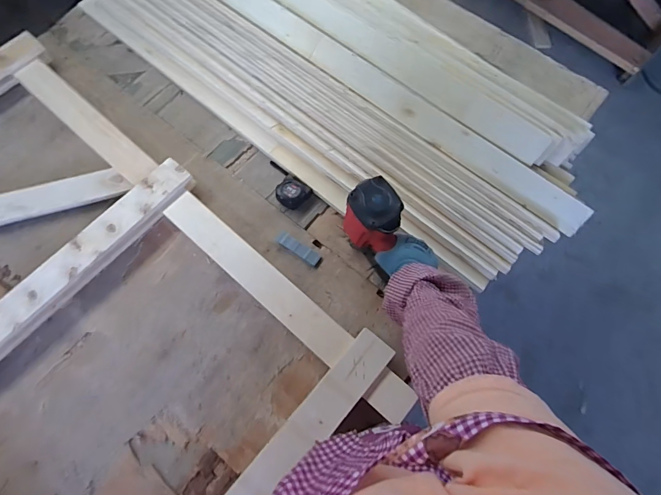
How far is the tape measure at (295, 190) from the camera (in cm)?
85.2
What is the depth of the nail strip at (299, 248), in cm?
82.4
